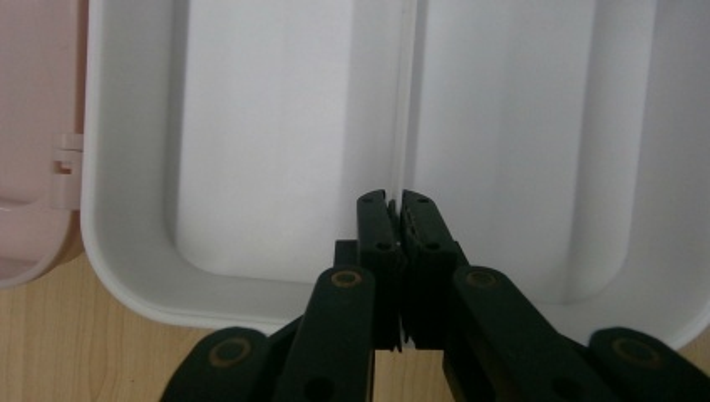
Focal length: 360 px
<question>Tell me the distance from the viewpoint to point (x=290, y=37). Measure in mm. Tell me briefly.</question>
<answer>Maybe 178 millimetres.</answer>
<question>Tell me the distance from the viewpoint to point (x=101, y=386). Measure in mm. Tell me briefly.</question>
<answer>Maybe 232 millimetres.</answer>
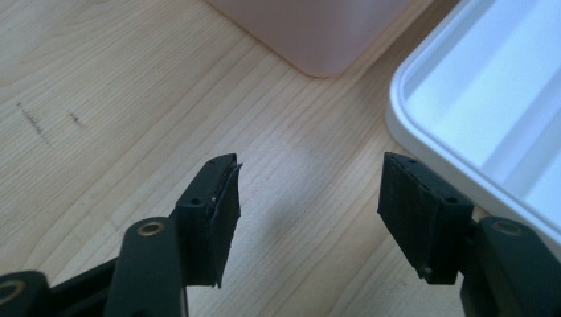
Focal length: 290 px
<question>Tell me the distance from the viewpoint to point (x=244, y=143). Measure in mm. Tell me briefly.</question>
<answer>Maybe 166 millimetres.</answer>
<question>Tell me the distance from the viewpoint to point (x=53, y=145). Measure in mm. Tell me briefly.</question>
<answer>Maybe 174 millimetres.</answer>
